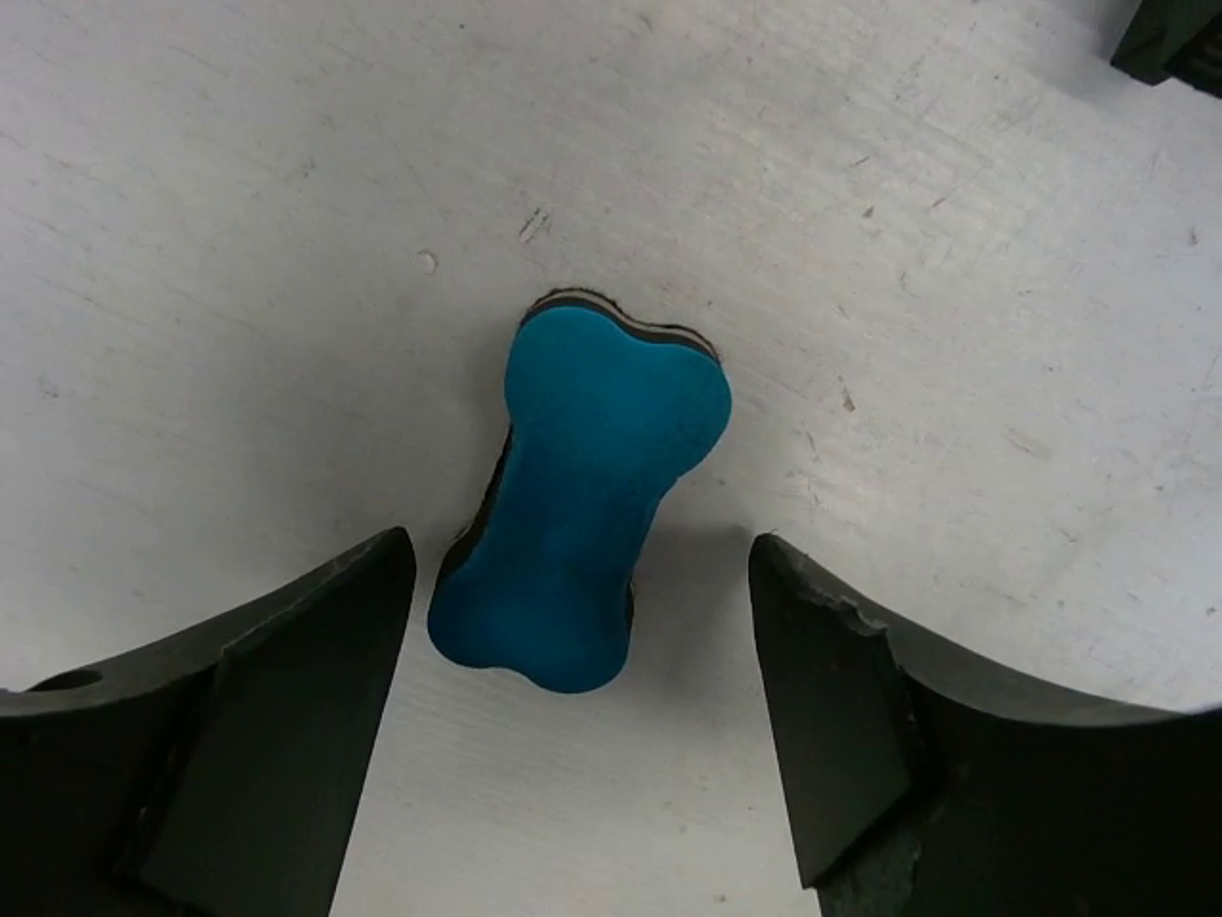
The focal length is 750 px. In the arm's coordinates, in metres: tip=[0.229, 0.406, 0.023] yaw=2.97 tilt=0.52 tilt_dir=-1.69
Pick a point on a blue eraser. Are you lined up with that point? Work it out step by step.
Blue eraser: pixel (617, 400)
Where the gripper would land: (579, 553)
Offset right in the image: about 0.008 m
Offset up in the image: about 0.037 m
Image right, in the arm's axes = (cos(yaw), sin(yaw)) = (cos(2.97), sin(2.97)) = (-0.985, 0.171)
Image up, in the arm's axes = (-sin(yaw), cos(yaw)) = (-0.171, -0.985)
Move = offset right * image right + offset up * image up = 0.008 * (-0.985, 0.171) + 0.037 * (-0.171, -0.985) = (-0.014, -0.035) m
Target = tip + move = (0.229, 0.406) + (-0.014, -0.035) = (0.215, 0.371) m
Length of the move = sqrt((-0.014)^2 + (-0.035)^2) = 0.038 m
Lined up (within 0.02 m)? 0.038 >= 0.02, so no
